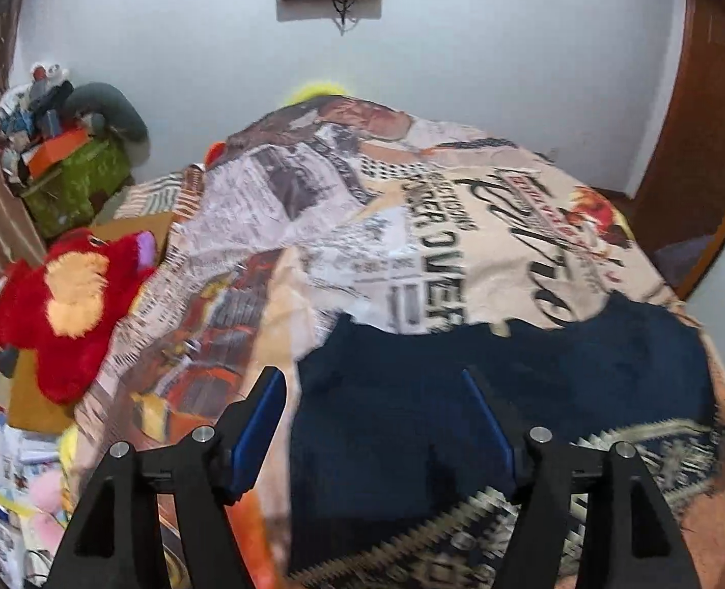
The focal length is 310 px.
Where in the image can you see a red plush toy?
[66,310]

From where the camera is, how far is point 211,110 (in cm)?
110.0

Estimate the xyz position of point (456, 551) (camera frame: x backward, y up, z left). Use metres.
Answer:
(-0.130, -0.150, -0.053)

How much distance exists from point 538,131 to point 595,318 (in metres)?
1.531

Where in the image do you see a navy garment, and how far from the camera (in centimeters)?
(524, 371), 25.2 centimeters

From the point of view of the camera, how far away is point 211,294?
0.331 metres

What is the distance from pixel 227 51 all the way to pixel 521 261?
53.19 inches

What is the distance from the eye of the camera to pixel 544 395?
0.220m

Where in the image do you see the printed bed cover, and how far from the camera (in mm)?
(397,229), 367 mm

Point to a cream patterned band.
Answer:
(651, 437)

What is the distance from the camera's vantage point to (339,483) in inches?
7.43

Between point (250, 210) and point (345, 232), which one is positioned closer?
point (345, 232)

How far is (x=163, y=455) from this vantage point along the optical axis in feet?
0.212

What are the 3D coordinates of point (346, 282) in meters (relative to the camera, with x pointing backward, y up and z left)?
(-0.335, 0.013, 0.017)

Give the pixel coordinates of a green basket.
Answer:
(76, 182)

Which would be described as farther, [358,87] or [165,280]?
[358,87]

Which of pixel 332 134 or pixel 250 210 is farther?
pixel 332 134

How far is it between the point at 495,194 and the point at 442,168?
14.4cm

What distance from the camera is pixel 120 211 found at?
2.112 ft

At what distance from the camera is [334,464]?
0.661 ft

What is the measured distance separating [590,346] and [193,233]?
1.665ft

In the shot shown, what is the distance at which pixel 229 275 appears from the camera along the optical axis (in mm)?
352
